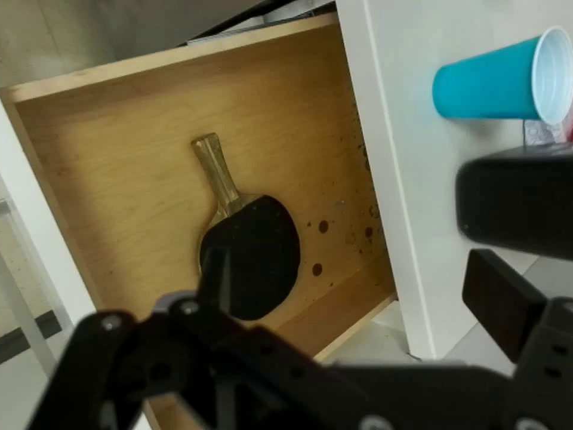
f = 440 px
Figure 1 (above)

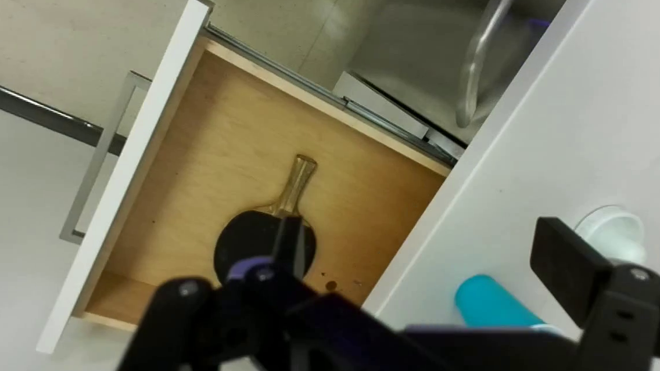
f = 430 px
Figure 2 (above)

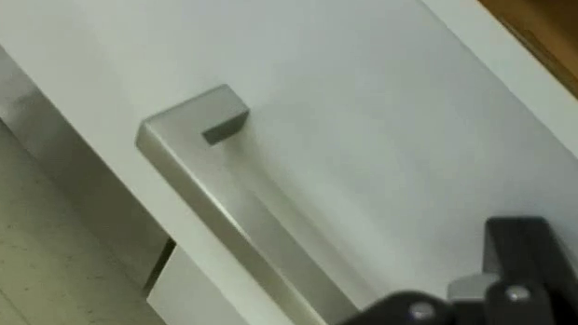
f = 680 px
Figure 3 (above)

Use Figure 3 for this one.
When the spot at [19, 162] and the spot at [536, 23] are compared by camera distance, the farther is the spot at [19, 162].
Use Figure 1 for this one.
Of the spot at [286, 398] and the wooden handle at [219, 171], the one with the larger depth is the wooden handle at [219, 171].
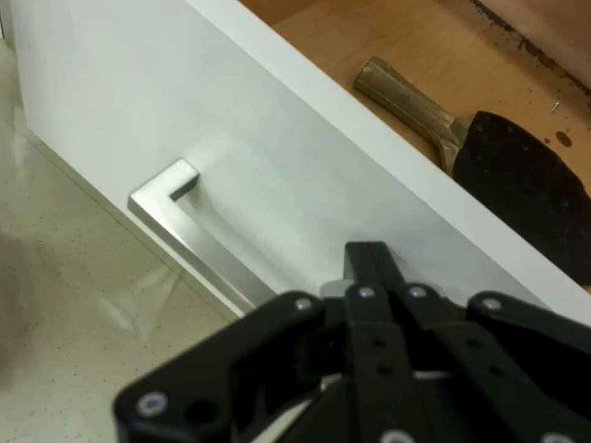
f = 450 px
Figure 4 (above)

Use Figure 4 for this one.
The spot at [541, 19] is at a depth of 544 mm.
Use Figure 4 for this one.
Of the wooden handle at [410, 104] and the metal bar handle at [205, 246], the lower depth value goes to the metal bar handle.
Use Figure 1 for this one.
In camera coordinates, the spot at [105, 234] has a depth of 461 mm.
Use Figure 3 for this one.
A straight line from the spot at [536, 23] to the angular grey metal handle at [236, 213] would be 324 mm long.
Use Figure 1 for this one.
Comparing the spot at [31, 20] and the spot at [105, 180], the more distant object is the spot at [31, 20].
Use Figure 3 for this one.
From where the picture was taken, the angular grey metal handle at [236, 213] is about 187 mm away.
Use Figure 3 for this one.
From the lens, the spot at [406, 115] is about 174 mm away.
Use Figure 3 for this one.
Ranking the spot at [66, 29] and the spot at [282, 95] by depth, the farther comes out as the spot at [66, 29].
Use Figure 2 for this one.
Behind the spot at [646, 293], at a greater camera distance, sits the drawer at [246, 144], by 496 mm.
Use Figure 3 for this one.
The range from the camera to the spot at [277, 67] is 197 mm.
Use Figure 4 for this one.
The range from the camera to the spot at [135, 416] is 81 mm.
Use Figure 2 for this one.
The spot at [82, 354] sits 586 mm from the camera.
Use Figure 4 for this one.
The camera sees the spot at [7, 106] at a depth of 1009 mm.
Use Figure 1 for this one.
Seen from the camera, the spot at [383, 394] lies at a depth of 88 mm.
